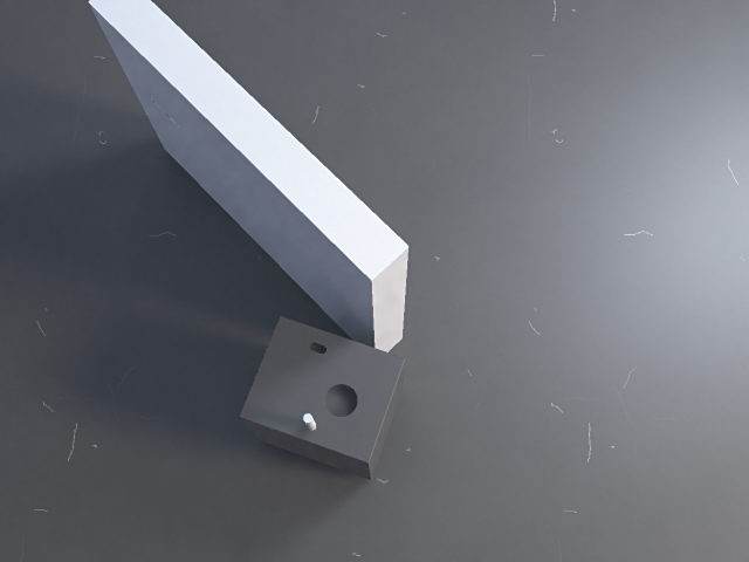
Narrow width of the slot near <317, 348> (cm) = 0.5
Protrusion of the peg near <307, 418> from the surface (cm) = 2.3
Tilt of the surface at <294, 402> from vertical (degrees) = 90
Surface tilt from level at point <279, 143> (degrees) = 0
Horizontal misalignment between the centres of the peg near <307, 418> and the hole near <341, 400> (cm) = 1.9
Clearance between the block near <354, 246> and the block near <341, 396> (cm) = 1.0
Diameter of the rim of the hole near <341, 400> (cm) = 1.7
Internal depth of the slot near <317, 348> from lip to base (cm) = 0.4
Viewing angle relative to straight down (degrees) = 19
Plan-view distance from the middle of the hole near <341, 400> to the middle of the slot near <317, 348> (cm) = 3.0
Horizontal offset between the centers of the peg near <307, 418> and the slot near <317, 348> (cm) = 4.0
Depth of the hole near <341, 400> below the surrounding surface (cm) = 0.6
